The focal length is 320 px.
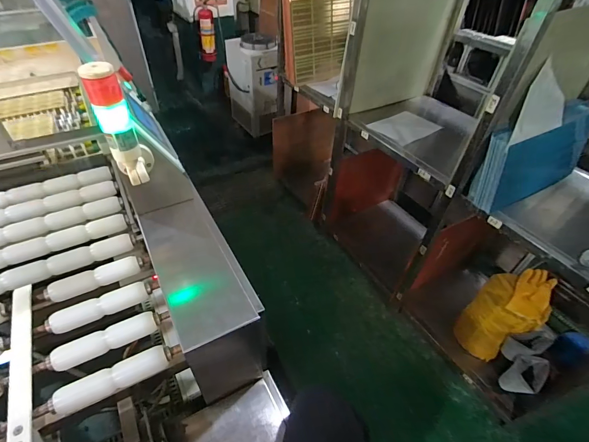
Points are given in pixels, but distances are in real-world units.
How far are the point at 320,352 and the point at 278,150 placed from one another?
146.6 cm

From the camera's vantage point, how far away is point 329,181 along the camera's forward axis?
191.4 centimetres

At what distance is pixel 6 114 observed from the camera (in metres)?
1.224

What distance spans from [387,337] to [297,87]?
4.878ft

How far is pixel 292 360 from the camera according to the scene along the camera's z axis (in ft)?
4.586

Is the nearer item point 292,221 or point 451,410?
point 451,410

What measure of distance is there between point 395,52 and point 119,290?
1549 millimetres

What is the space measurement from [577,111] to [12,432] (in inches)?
73.27

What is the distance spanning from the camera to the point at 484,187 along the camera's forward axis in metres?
1.104

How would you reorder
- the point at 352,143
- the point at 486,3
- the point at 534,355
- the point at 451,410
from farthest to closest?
the point at 352,143 > the point at 486,3 > the point at 451,410 > the point at 534,355

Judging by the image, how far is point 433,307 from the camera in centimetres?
174.7

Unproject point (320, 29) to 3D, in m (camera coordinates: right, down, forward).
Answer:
(0.135, -1.046, 1.841)

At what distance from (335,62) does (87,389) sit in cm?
197.6

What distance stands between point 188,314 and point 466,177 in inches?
40.12

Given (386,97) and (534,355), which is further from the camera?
(386,97)

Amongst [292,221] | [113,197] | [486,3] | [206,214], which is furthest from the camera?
[292,221]

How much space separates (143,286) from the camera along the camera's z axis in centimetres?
66.3

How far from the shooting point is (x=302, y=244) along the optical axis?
6.791 feet

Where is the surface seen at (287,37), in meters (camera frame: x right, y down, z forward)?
(-0.044, -0.994, 1.814)

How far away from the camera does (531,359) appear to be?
1.337 m

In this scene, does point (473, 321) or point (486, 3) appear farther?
point (486, 3)

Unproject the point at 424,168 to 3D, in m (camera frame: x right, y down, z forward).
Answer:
(0.518, -0.207, 1.343)

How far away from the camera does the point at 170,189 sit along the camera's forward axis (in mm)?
747
